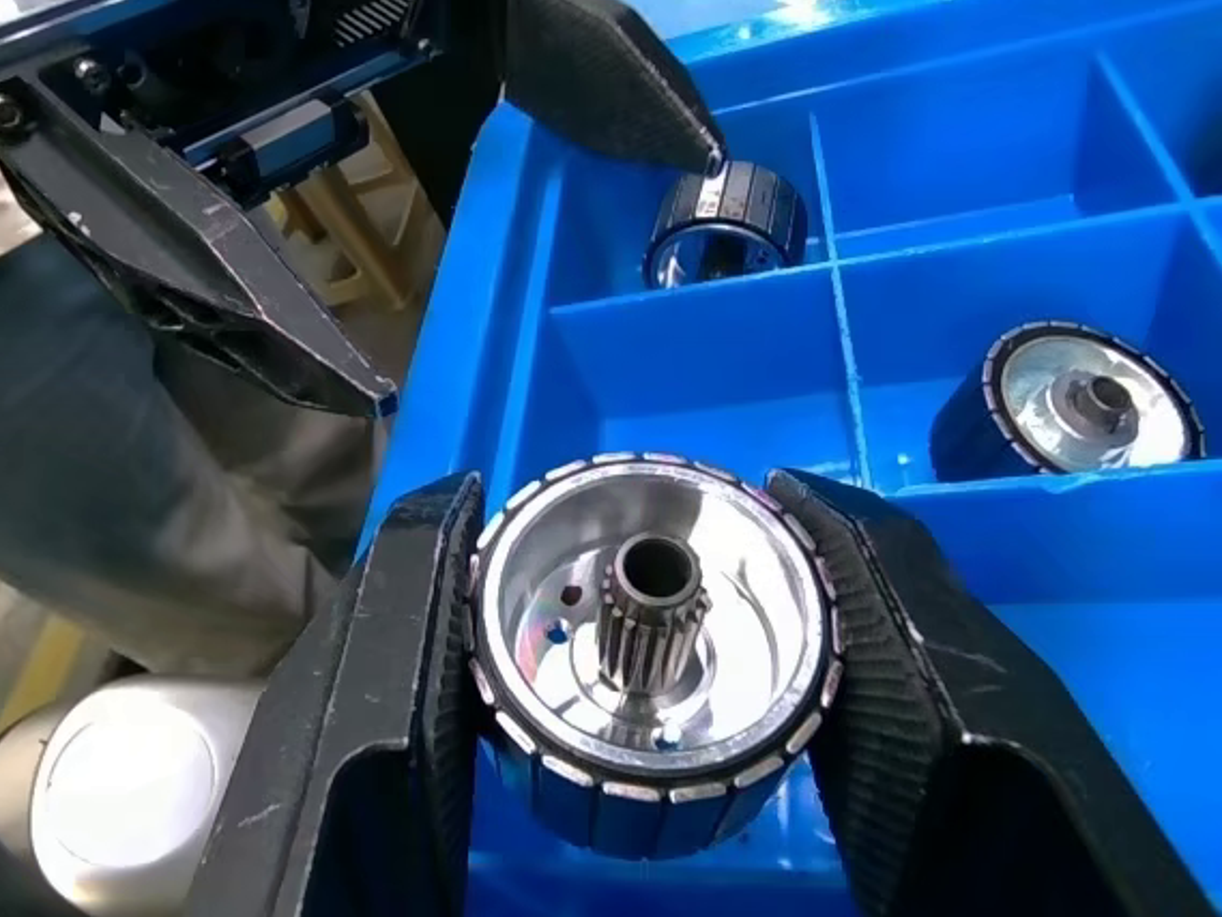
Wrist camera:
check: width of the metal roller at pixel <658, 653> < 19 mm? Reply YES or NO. NO
